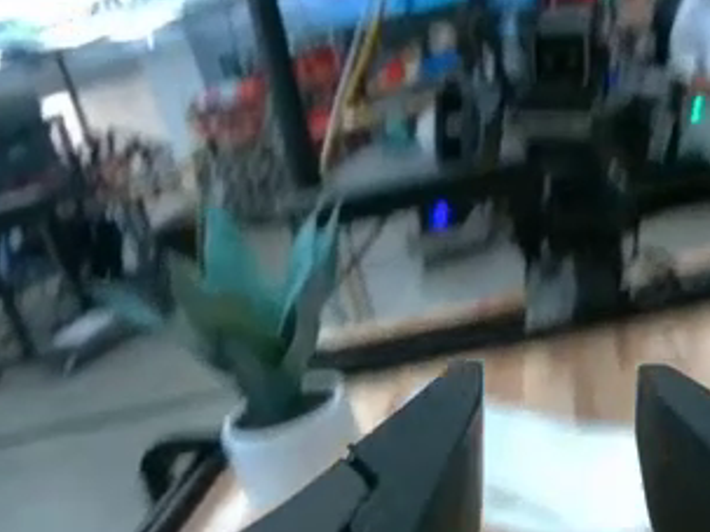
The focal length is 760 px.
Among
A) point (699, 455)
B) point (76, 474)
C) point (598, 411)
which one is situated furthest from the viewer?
point (76, 474)

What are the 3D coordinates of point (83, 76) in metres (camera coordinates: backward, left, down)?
(-3.902, 1.271, -0.911)

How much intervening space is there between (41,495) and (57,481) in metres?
0.062

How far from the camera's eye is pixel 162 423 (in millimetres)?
2741

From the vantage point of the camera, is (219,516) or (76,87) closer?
(219,516)

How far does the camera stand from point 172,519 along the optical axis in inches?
22.08

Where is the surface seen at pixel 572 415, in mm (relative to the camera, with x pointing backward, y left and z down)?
(-498, -148, 102)

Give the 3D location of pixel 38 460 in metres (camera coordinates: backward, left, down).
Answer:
(-2.777, 1.043, 0.656)

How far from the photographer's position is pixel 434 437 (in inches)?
3.12

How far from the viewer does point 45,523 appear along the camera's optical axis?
237.0cm

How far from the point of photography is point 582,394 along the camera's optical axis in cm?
51.8

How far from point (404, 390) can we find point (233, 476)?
0.471ft

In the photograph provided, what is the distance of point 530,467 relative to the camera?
1.456 ft

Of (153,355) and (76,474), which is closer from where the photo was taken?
(76,474)

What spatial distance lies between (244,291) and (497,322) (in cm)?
23.7

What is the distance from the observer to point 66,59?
12.871 feet

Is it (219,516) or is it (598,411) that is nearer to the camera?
(598,411)

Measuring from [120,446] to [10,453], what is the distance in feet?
1.749

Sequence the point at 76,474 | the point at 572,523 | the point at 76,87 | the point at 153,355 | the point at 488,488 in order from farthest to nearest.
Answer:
the point at 76,87 > the point at 153,355 > the point at 76,474 > the point at 488,488 > the point at 572,523

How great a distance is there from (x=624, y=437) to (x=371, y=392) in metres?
0.242

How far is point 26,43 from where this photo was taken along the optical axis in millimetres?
4136

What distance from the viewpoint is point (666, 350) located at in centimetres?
53.0

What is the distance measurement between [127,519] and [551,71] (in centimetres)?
200.6
